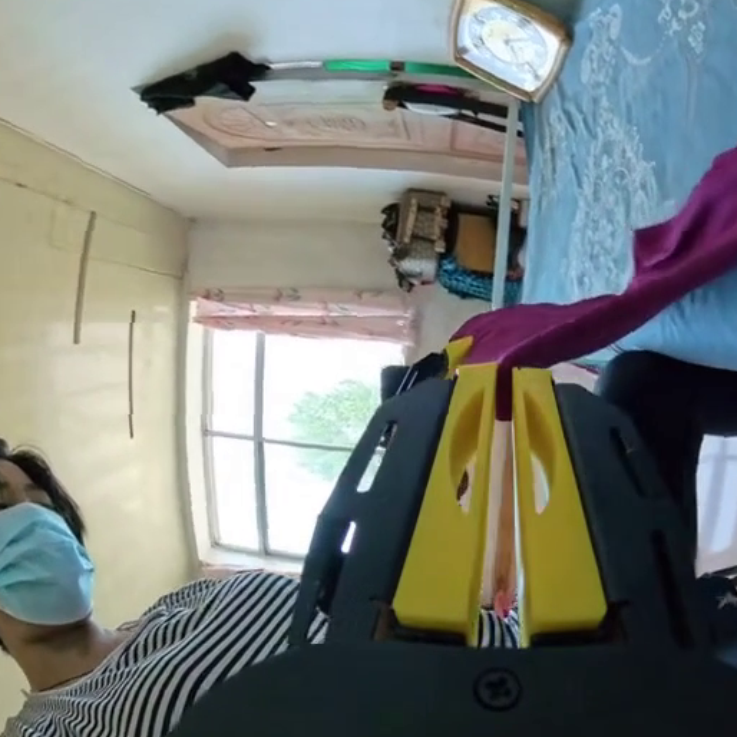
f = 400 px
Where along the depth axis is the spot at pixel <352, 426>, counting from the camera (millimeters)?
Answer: 5111 mm.
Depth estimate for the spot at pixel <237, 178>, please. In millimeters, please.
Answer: 3750 mm.
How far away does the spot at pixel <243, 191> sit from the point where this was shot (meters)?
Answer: 4.075 m.
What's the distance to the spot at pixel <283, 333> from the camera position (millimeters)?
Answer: 4869 mm.
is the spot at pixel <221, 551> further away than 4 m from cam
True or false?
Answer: True.
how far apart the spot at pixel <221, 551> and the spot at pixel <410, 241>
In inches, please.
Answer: 202.1 in.
